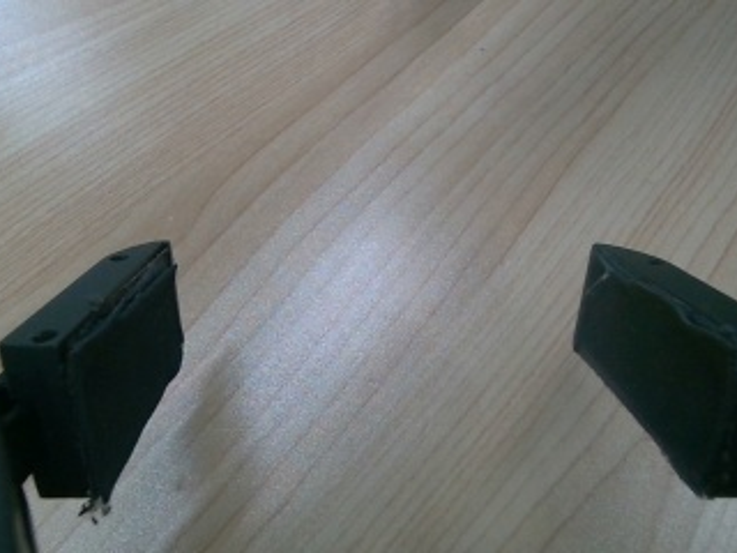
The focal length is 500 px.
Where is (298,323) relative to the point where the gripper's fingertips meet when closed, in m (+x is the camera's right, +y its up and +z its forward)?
(-0.018, -0.017, 0.020)

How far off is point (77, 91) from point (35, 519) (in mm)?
127

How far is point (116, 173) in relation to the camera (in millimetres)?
144

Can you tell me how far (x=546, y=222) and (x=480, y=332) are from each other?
0.041 m

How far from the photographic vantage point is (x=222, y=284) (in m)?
0.131

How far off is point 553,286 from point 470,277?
0.074 ft

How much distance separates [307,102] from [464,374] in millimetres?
98

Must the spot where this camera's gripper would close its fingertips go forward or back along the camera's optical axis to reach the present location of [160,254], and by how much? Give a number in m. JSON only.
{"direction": "back", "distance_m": 0.018}

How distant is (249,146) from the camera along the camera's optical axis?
0.152 metres

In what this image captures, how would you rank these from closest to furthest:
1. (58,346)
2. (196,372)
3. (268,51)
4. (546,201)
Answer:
1. (58,346)
2. (196,372)
3. (546,201)
4. (268,51)

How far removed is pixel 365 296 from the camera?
0.132 meters

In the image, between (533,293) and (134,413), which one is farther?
(533,293)

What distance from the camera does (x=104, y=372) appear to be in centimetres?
7.1

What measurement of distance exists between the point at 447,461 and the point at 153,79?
14.8 cm

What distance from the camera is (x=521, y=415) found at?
121mm

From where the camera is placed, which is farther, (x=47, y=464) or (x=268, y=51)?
(x=268, y=51)

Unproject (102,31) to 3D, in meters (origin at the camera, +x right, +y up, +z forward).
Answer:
(-0.093, 0.086, 0.171)

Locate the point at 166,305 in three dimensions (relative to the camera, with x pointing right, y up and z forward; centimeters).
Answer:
(-3.7, -0.5, 9.1)

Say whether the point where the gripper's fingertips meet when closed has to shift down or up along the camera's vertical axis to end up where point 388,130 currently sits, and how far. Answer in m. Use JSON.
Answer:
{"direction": "up", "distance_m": 0.041}

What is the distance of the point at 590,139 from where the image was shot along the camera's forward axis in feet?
0.528

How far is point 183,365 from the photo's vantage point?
0.121 metres

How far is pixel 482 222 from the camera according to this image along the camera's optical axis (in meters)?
0.145

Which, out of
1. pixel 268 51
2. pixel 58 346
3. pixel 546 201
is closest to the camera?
pixel 58 346

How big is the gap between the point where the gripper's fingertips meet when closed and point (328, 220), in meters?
0.038

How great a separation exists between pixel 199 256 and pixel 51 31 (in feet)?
0.358

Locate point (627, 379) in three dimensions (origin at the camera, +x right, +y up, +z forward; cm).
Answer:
(4.5, -1.8, 8.9)

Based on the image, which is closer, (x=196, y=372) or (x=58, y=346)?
(x=58, y=346)
